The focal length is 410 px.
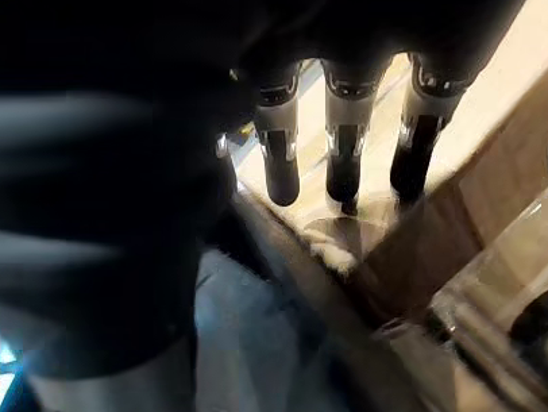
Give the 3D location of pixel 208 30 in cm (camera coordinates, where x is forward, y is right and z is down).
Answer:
(5.0, -0.7, -2.0)

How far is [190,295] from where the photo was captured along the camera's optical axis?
0.070 metres

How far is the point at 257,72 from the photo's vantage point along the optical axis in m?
0.077

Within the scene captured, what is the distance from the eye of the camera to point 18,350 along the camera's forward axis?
0.062m

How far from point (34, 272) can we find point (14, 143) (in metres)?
0.016

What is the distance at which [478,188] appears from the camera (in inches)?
5.48

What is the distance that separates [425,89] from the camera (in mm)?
99

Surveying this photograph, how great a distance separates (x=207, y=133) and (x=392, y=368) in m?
0.086

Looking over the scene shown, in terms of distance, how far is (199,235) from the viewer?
6.5cm

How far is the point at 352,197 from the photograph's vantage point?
0.156 metres

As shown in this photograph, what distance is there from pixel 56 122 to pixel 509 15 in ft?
0.243

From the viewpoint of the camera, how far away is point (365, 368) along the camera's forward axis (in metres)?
0.103

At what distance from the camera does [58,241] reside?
0.053 m

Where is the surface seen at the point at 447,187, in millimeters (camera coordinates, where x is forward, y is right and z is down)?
(140, 61, -7)

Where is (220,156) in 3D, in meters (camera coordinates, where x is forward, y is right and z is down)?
(0.064, -0.008, -0.007)

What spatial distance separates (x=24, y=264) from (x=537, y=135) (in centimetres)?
15.2
